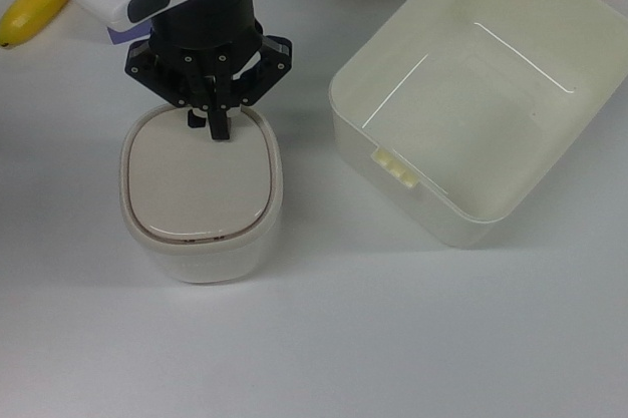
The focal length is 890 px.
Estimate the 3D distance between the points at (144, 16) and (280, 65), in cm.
13.9
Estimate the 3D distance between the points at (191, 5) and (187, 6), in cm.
0.3
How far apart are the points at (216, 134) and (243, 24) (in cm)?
13.5
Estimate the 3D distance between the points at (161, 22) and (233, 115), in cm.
13.2
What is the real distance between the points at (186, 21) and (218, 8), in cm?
2.4
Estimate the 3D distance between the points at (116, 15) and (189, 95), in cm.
16.9
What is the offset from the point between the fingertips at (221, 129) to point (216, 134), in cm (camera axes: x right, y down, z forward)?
-0.3, 0.3, -1.2
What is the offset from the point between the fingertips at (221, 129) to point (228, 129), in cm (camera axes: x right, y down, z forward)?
0.7, -0.1, -1.4
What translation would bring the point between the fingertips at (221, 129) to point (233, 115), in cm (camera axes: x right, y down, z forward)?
1.2, -1.3, -2.4
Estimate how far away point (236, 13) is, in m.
0.619
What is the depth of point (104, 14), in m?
0.547
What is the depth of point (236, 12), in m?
0.619
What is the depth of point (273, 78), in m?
0.682
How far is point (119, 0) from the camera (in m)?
0.545
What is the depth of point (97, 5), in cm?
54.8
